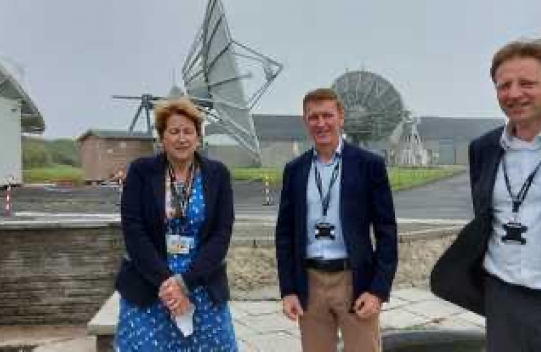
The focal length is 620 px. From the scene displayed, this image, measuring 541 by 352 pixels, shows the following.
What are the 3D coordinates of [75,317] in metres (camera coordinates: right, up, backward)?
(-1.92, -1.40, -6.11)

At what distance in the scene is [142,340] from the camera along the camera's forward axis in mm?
2674

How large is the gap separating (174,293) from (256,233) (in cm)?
519

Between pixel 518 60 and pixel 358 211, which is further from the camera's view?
pixel 358 211

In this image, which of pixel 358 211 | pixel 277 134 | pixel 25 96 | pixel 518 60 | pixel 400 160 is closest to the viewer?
pixel 518 60

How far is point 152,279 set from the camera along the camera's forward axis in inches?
102

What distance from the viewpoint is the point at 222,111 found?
2639 cm

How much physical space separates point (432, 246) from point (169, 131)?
17.3ft

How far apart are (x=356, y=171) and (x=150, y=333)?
1.13m

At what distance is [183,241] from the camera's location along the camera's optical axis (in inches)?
104

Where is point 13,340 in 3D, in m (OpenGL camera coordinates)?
(-2.35, -1.51, -5.66)

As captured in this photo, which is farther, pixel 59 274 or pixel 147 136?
pixel 147 136

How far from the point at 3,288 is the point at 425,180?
23183 mm

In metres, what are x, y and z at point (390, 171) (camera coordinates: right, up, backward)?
(7.16, 0.29, -36.81)

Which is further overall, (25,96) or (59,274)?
(25,96)

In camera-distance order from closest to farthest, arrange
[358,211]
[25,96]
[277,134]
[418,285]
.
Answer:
[358,211] → [418,285] → [25,96] → [277,134]

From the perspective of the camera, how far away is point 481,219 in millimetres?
2037

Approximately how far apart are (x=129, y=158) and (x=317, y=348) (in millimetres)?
26918

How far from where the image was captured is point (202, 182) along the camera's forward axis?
2.71 m

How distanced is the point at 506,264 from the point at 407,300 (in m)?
3.95

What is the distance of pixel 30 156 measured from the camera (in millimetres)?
43219

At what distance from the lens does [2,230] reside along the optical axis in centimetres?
595

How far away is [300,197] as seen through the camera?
2.69 meters
